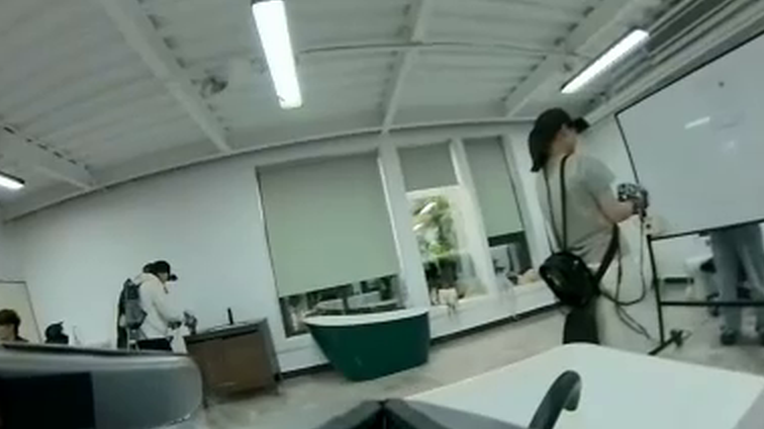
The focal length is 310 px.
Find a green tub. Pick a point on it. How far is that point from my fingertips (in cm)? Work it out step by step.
Where the fingertips would meet: pixel (367, 392), depth ≈ 10.7 cm
Green tub: pixel (391, 340), depth ≈ 278.1 cm
Forward = object depth - fingertip depth = 278.1 - 10.7 = 267.4 cm
Right of the fingertips ≈ 4.8 cm
Down from the fingertips ≈ 80.9 cm
Distance = sqrt(forward^2 + right^2 + down^2) = sqrt(267.4^2 + 4.8^2 + 80.9^2) = 279.4 cm
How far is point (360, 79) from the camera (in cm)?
279.7
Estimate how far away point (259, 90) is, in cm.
257.1
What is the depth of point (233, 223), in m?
3.405
